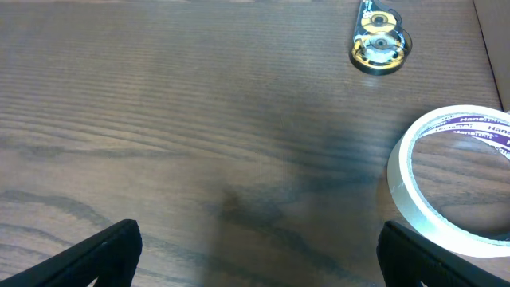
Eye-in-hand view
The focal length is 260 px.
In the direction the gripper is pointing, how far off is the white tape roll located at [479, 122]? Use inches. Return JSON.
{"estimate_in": 3.4}

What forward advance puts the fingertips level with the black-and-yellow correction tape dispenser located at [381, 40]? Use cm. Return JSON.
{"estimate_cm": 15.9}

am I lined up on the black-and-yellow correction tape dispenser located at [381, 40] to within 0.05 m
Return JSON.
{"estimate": false}

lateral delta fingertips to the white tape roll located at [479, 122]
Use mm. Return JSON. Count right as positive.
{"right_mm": 146}

